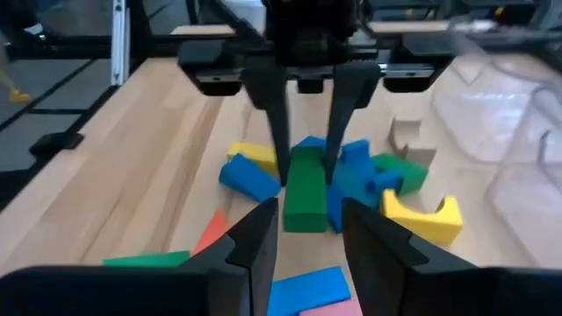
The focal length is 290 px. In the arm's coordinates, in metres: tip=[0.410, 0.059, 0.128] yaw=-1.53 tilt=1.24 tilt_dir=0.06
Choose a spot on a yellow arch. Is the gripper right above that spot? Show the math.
Yellow arch: pixel (421, 215)
Going straight down, the gripper lands: below the image
Offset right in the image: about 0.094 m
Offset up in the image: about 0.077 m
Image right, in the arm's axes = (cos(yaw), sin(yaw)) = (cos(-1.53), sin(-1.53)) = (0.041, -0.999)
Image up, in the arm's axes = (-sin(yaw), cos(yaw)) = (0.999, 0.041)
Move = offset right * image right + offset up * image up = 0.094 * (0.041, -0.999) + 0.077 * (0.999, 0.041) = (0.081, -0.091) m
Target = tip + move = (0.410, 0.059) + (0.081, -0.091) = (0.491, -0.032) m
Length of the move = sqrt(0.081^2 + (-0.091)^2) = 0.122 m
Lined up (within 0.02 m)? 0.122 >= 0.02, so no
